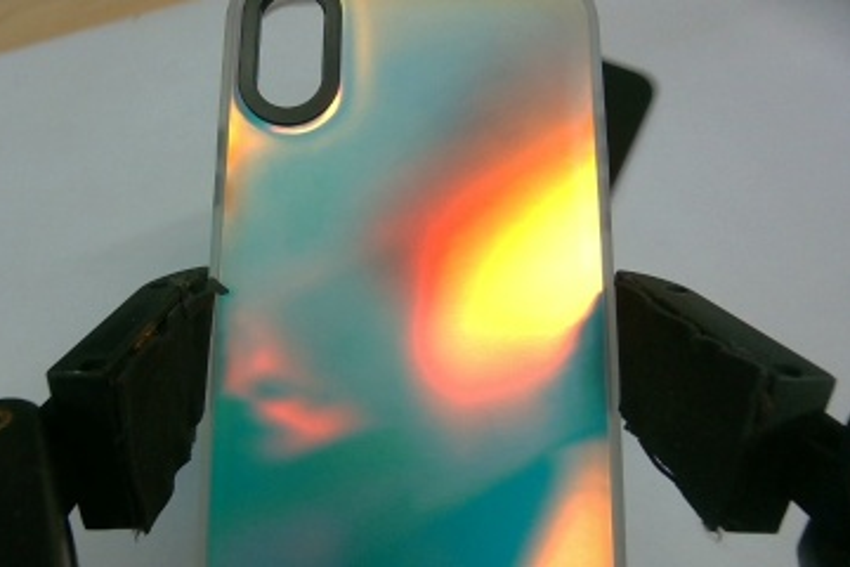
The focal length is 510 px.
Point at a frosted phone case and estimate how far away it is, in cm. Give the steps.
Location: (414, 433)
Endpoints: (223, 283), (605, 283)
Size in the image = 605 - 223 = 382 px
Physical size: about 6.2 cm
Depth = focal length * physical size / size in the image = 510 * 6.2 / 382 = 8.3 cm
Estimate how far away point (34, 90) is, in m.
0.256
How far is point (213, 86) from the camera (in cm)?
25.8
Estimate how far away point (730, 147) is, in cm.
23.9
